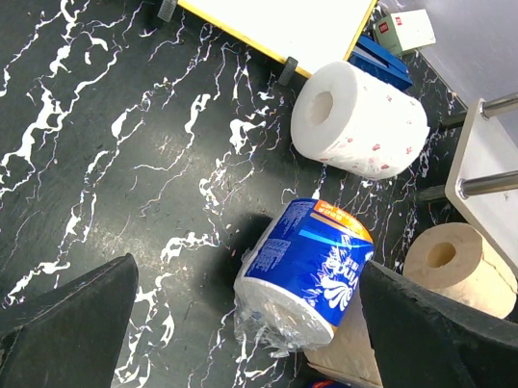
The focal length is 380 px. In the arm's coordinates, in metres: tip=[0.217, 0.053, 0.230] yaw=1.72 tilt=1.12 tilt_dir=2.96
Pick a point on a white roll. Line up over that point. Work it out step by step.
White roll: at (356, 124)
Where the gripper would land: (108, 269)
Gap right in the image ≈ 0.206 m
Gap up in the image ≈ 0.147 m
Image right, in the arm's axes = (cos(yaw), sin(yaw)) = (cos(1.72), sin(1.72)) = (-0.149, 0.989)
Image up, in the arm's axes = (-sin(yaw), cos(yaw)) = (-0.989, -0.149)
Move = gap right · image right + gap up · image up = 0.206 · (-0.149, 0.989) + 0.147 · (-0.989, -0.149) = (-0.176, 0.182) m
Target = tip + move = (0.217, 0.053) + (-0.176, 0.182) = (0.041, 0.235) m
Length of the move = √((-0.176)² + 0.182²) = 0.253 m
Already lined up (within 0.02 m)? 0.253 ≥ 0.02, so no
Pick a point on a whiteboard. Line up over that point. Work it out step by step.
Whiteboard: at (311, 23)
Where the gripper would land: (108, 269)
Gap right in the image ≈ 0.186 m
Gap up in the image ≈ 0.275 m
Image right, in the arm's axes = (cos(yaw), sin(yaw)) = (cos(1.72), sin(1.72)) = (-0.149, 0.989)
Image up, in the arm's axes = (-sin(yaw), cos(yaw)) = (-0.989, -0.149)
Move = gap right · image right + gap up · image up = 0.186 · (-0.149, 0.989) + 0.275 · (-0.989, -0.149) = (-0.300, 0.143) m
Target = tip + move = (0.217, 0.053) + (-0.300, 0.143) = (-0.083, 0.196) m
Length of the move = √((-0.300)² + 0.143²) = 0.332 m
Already lined up (within 0.02 m)? 0.332 ≥ 0.02, so no
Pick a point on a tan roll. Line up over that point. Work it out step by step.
Tan roll: at (451, 261)
Where the gripper would land: (108, 269)
Gap right in the image ≈ 0.403 m
Gap up in the image ≈ 0.015 m
Image right, in the arm's axes = (cos(yaw), sin(yaw)) = (cos(1.72), sin(1.72)) = (-0.149, 0.989)
Image up, in the arm's axes = (-sin(yaw), cos(yaw)) = (-0.989, -0.149)
Move = gap right · image right + gap up · image up = 0.403 · (-0.149, 0.989) + 0.015 · (-0.989, -0.149) = (-0.075, 0.396) m
Target = tip + move = (0.217, 0.053) + (-0.075, 0.396) = (0.142, 0.449) m
Length of the move = √((-0.075)² + 0.396²) = 0.403 m
Already lined up (within 0.02 m)? 0.403 ≥ 0.02, so no
